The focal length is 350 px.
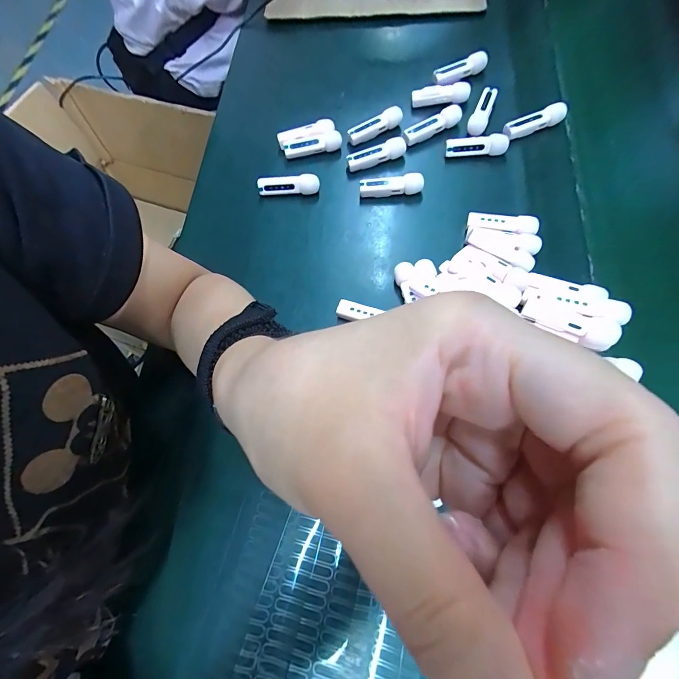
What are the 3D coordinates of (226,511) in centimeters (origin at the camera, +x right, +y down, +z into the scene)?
(-8.8, 13.3, 27.3)

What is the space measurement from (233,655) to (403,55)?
0.659m

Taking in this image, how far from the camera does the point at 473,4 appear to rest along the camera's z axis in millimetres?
451

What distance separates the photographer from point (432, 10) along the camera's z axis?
464 millimetres

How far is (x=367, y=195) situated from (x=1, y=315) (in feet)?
1.023

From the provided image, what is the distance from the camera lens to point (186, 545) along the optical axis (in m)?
0.263

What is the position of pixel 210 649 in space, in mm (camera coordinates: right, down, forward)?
(-88, 211, 240)

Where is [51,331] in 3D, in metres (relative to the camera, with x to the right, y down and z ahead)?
(-0.143, -0.004, 0.175)

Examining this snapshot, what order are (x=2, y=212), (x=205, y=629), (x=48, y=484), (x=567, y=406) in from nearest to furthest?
(x=567, y=406), (x=2, y=212), (x=48, y=484), (x=205, y=629)

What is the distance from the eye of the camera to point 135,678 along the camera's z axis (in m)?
0.236

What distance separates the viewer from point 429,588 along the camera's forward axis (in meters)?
0.056

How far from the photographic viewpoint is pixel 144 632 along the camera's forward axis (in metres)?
0.243

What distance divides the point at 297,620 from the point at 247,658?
3.8cm

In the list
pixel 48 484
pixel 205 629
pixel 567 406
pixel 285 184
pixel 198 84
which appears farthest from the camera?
pixel 198 84

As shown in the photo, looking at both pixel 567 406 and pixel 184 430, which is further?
pixel 184 430

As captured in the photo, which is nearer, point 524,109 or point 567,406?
point 567,406

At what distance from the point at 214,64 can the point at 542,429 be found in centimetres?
73.7

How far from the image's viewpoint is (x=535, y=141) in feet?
1.262

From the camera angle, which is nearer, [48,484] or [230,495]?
[48,484]

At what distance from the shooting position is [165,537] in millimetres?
265

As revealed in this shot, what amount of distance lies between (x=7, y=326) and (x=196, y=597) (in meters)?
0.218

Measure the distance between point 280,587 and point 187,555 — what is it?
74 mm

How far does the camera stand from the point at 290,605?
248 millimetres
